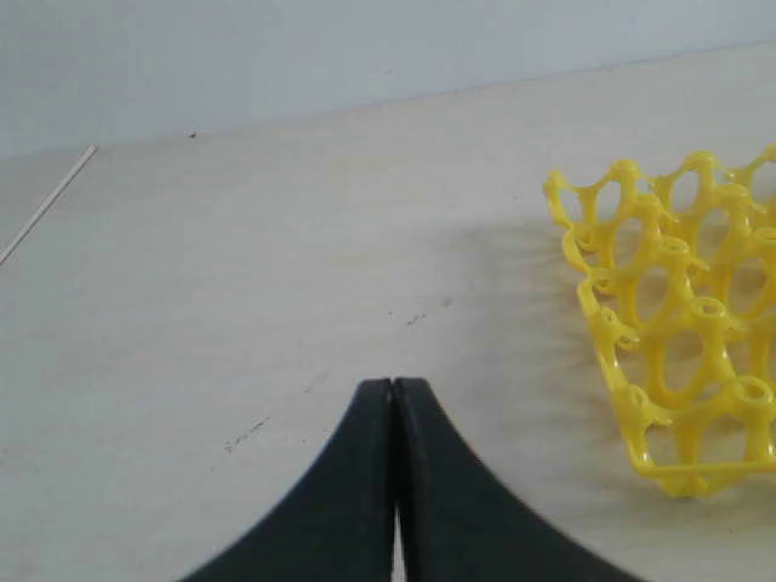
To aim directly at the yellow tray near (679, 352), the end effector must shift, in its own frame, down.
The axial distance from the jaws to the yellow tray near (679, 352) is 18.9 cm.
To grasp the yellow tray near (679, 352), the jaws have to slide right.
